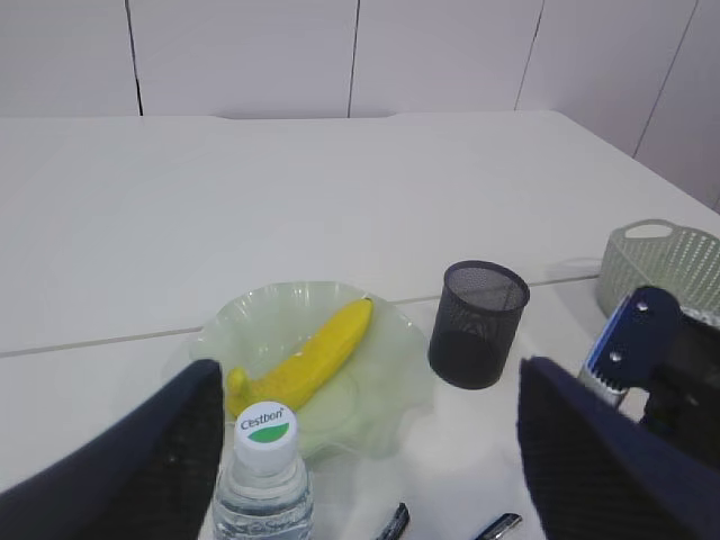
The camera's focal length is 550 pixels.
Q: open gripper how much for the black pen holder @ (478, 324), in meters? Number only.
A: 0.077
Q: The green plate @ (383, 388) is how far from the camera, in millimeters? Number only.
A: 539
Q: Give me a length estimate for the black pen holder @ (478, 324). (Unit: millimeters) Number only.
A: 129
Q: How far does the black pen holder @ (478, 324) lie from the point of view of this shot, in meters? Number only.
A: 0.513
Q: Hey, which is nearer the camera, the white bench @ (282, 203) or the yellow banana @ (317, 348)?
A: yellow banana
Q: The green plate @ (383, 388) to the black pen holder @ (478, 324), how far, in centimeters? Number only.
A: 11.3
